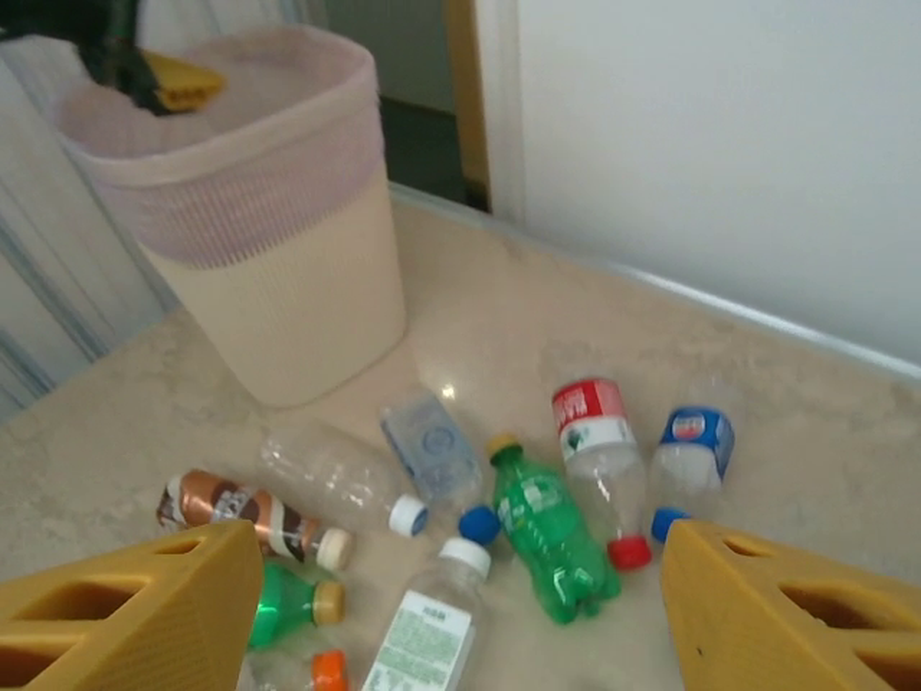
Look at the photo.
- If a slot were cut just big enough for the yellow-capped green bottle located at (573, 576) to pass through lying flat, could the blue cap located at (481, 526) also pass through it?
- yes
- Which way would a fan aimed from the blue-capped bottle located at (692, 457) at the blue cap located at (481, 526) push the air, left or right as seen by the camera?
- left
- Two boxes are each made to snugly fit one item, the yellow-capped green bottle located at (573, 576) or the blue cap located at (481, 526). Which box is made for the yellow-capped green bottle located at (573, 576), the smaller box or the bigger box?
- the bigger box
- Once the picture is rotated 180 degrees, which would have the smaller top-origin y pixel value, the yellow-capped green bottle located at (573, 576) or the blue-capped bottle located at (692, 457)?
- the yellow-capped green bottle
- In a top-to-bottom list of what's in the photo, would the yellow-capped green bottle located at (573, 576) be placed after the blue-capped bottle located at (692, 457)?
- yes
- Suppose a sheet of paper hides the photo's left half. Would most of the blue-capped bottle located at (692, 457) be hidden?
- no
